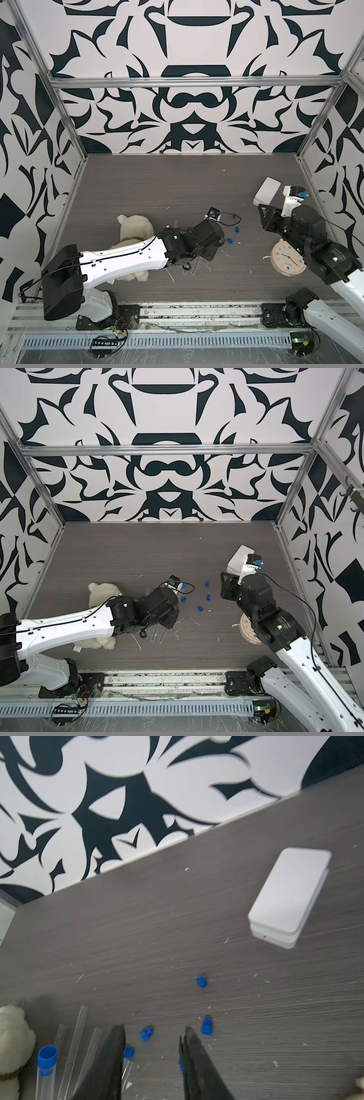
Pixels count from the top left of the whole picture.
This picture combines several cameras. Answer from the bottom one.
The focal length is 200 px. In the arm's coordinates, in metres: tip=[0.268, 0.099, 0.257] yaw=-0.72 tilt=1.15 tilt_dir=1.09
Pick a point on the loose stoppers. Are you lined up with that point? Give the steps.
Loose stoppers: at (206, 1025)
Spot straight below the gripper: (245, 1065)
Gap right in the image ≈ -0.044 m
Gap up in the image ≈ 0.046 m
Image right, in the arm's axes = (cos(yaw), sin(yaw)) = (cos(-0.72), sin(-0.72)) = (0.752, -0.659)
Image up, in the arm's axes = (-sin(yaw), cos(yaw)) = (0.659, 0.752)
Move = gap right × image right + gap up × image up = -0.044 × (0.752, -0.659) + 0.046 × (0.659, 0.752) = (-0.003, 0.064) m
New position = tip + move = (0.268, 0.099) + (-0.003, 0.064) = (0.265, 0.163) m
Length of the move = √((-0.003)² + 0.064²) = 0.064 m
Lined up (within 0.02 m)? 0.064 ≥ 0.02, so no
